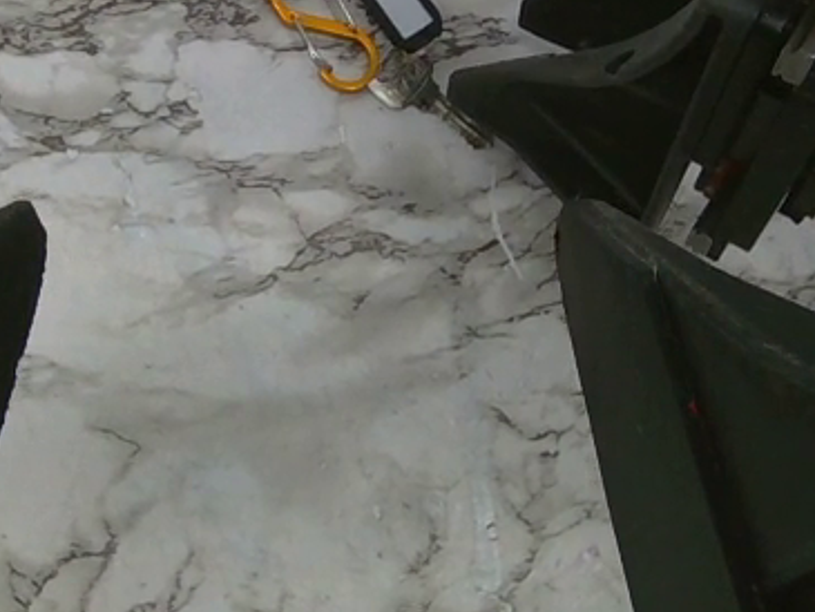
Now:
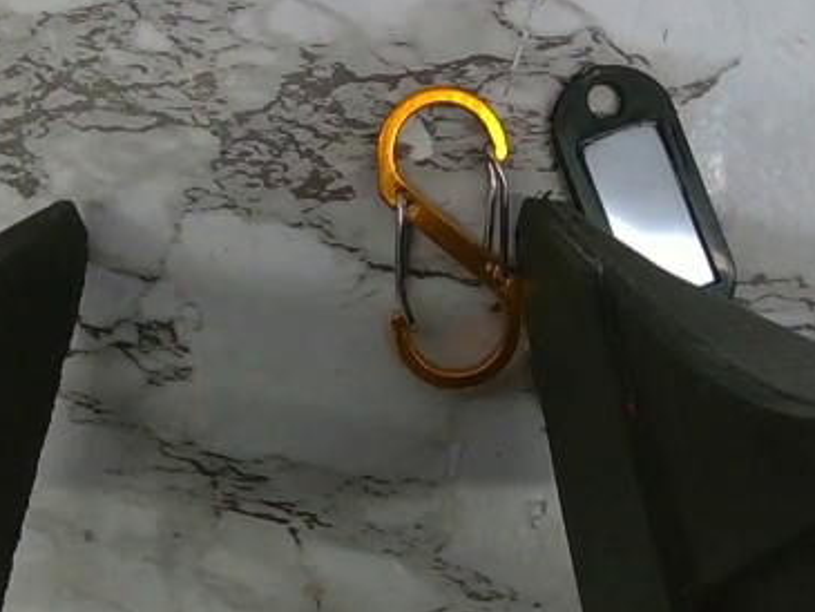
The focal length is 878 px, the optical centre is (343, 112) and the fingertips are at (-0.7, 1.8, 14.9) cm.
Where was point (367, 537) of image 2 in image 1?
[311, 182]
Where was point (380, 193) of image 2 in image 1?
[277, 15]
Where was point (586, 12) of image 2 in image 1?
out of view
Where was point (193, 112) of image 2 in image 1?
out of view
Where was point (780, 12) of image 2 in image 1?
out of view
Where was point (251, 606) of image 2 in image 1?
[264, 233]
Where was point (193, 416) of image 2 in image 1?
[208, 144]
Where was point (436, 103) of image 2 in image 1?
out of view
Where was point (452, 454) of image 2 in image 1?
[340, 131]
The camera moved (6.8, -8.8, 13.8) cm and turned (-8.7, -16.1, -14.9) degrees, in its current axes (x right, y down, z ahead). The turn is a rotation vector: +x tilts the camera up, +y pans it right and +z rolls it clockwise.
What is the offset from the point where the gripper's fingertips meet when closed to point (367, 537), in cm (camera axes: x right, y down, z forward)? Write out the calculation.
In image 1: (311, 182)
Lens distortion: small
With the camera's turn undone = (311, 182) rotated by (8.7, 16.1, 14.9) degrees = (560, 71)
Disparity in y = 71 - 537 = -466 px
Pixels from centre = 71 - 112 = -41 px
Depth = (focal length * move down - pixels from centre * move ahead) / disparity = (878 * (-8.8) - (-41) * 13.8) / (-466) = (-7726.4 - (-565.8)) / (-466) = -7160.6 / (-466) = 15.4 cm
Right of the camera = (x - centre x) * depth / focal length = (367 - 343) * 15.4 / 878 = 0.4 cm
Down from the camera = (y - centre y) * depth / focal length = (537 - 112) * 15.4 / 878 = 7.5 cm
Offset = (right, down, depth) - fingertips = (0.4, 7.5, 15.4) - (-0.7, 1.8, 14.9) = (1.1, 5.7, 0.5) cm
Would closing now pinch that exact spot? no
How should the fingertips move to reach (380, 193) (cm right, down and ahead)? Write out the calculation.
In image 1: (277, 15)
Lens distortion: small
With the camera's turn undone = (277, 15) rotated by (8.7, 16.1, 14.9) degrees = (573, -108)
Disparity in y = -108 - 193 = -301 px
Pixels from centre = -108 - 112 = -220 px
Depth = (focal length * move down - pixels from centre * move ahead) / disparity = (878 * (-8.8) - (-220) * 13.8) / (-301) = (-7726.4 - (-3036)) / (-301) = -4690.4 / (-301) = 15.6 cm
Right of the camera = (x - centre x) * depth / focal length = (380 - 343) * 15.6 / 878 = 0.7 cm
Down from the camera = (y - centre y) * depth / focal length = (193 - 112) * 15.6 / 878 = 1.4 cm
Offset = (right, down, depth) - fingertips = (0.7, 1.4, 15.6) - (-0.7, 1.8, 14.9) = (1.4, -0.4, 0.7) cm
Would closing now pinch that exact spot? maybe
